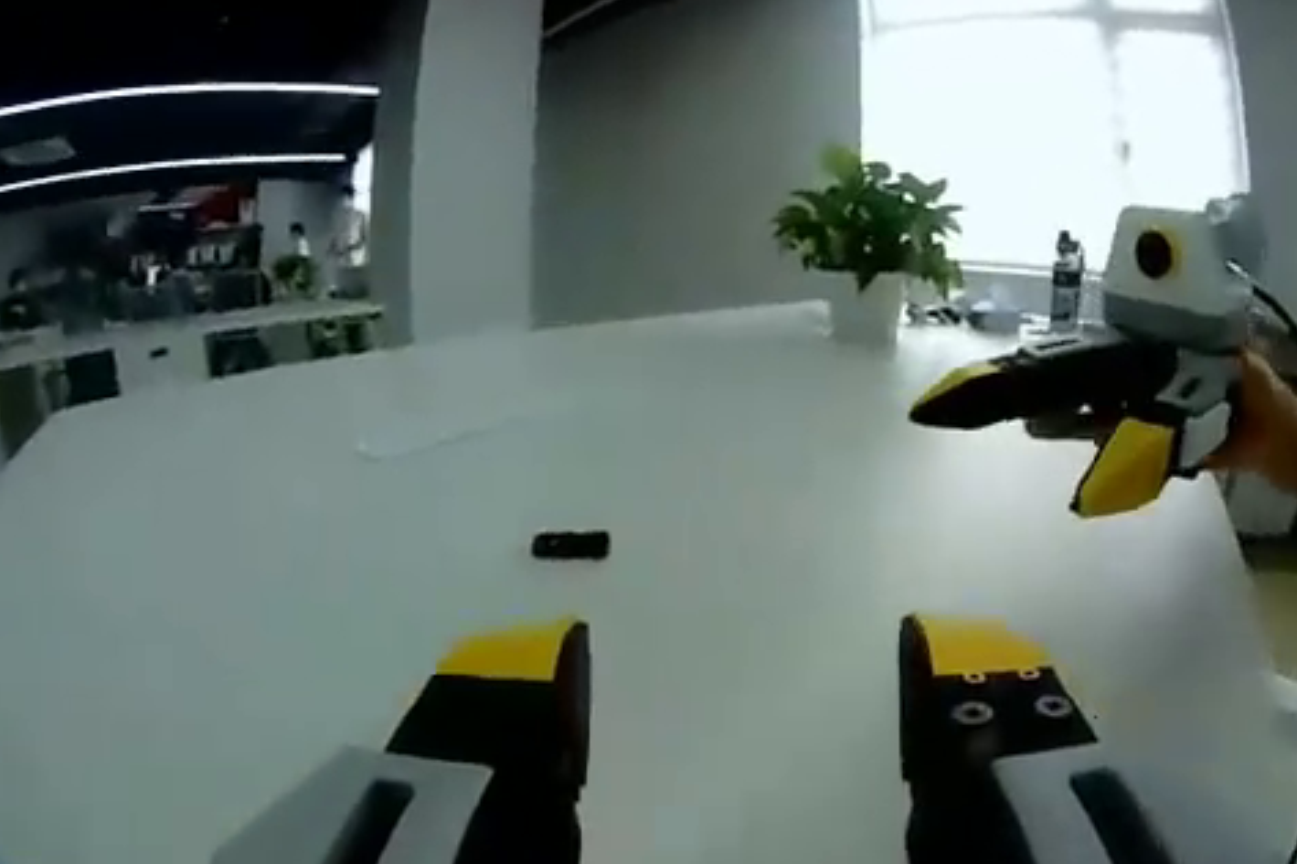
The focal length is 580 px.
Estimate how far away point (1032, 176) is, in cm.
210.9
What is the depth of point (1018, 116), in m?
2.094
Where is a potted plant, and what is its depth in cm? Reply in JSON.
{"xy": [873, 229], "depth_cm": 101.3}
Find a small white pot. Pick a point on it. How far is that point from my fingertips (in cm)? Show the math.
Where the fingertips would meet: pixel (714, 580), depth ≈ 12.4 cm
Small white pot: pixel (867, 316), depth ≈ 103.7 cm
Forward = object depth − fingertip depth = 103.7 − 12.4 = 91.3 cm
Right of the fingertips ≈ 26.1 cm
Down from the fingertips ≈ -12.3 cm
Distance = √(forward² + right² + down²) = √(91.3² + 26.1² + (-12.3)²) = 95.8 cm
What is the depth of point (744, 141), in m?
2.812
